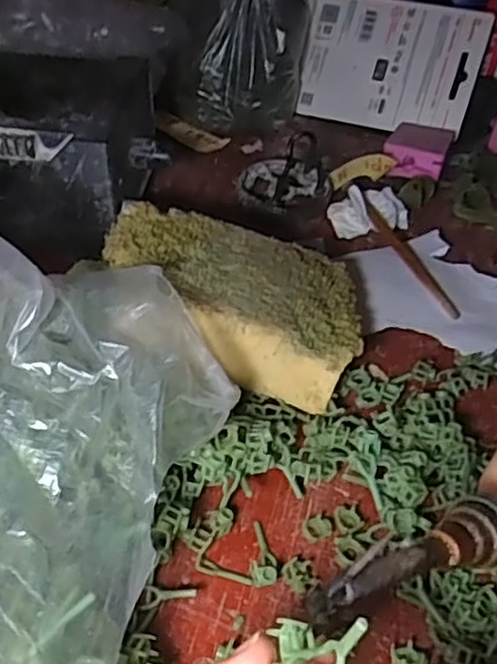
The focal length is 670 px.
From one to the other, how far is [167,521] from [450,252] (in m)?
0.30

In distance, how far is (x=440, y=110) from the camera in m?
0.59

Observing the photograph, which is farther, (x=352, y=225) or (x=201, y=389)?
(x=352, y=225)

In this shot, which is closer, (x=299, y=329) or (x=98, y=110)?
(x=299, y=329)

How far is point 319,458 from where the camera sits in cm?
34.3

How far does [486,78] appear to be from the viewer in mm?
621

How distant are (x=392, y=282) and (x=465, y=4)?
0.958 ft

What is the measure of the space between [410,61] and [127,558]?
0.51 meters

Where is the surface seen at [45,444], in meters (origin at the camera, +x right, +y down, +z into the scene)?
(-0.079, 0.044, 0.252)

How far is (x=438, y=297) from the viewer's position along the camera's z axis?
17.48 inches

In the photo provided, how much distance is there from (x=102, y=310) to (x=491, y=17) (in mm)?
478

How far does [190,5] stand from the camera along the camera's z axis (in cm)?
55.3

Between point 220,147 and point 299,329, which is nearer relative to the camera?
point 299,329

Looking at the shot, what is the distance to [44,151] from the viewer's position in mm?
386

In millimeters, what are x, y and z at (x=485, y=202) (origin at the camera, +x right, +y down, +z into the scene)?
(179, -98, 537)

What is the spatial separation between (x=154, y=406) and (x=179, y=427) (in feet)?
0.12

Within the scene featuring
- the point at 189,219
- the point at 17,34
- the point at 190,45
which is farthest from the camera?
the point at 190,45

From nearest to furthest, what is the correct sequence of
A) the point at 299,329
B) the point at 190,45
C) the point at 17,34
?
the point at 299,329, the point at 17,34, the point at 190,45

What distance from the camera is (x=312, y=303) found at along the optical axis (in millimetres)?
371

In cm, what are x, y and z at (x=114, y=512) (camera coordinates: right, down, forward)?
(-5.2, 7.0, 25.3)

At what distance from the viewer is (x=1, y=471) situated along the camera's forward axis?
0.24 m

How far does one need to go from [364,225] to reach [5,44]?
11.02 inches

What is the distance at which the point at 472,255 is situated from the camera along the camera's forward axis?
0.50m
